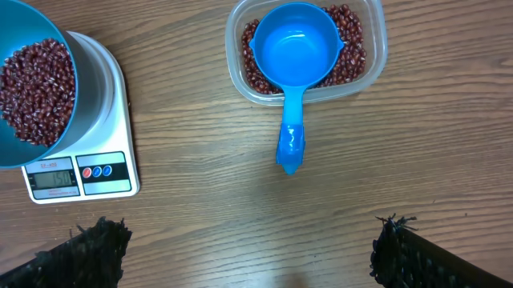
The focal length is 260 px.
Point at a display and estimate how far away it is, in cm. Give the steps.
Position in the image: (52, 179)
Endpoints: (35, 181), (70, 178)
Apparent size = sqrt((70 - 35)^2 + (181 - 178)^2) = 35 px
True size: about 4.9 cm
Distance = focal length * true size / apparent size = 260 * 4.9 / 35 = 36.4 cm
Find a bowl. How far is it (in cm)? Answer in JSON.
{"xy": [371, 18], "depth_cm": 26.4}
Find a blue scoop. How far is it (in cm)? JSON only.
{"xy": [296, 45], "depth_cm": 29.9}
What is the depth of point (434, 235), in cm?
33.3
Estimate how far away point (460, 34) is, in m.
0.32
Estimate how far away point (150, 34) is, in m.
0.34
